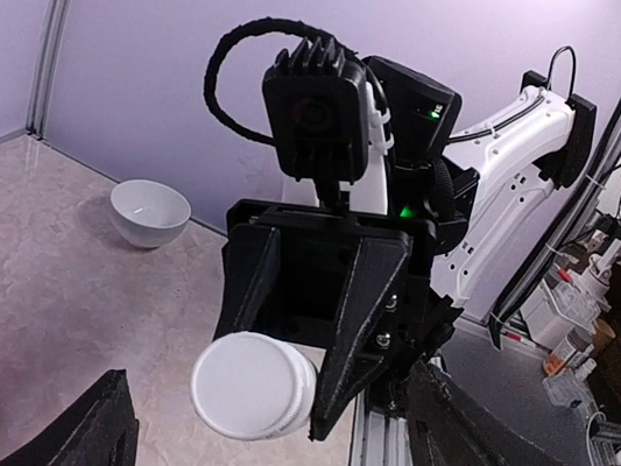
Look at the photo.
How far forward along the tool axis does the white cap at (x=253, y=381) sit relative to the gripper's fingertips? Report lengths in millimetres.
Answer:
14 millimetres
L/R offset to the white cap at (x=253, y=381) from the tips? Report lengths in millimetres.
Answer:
left: 5 millimetres
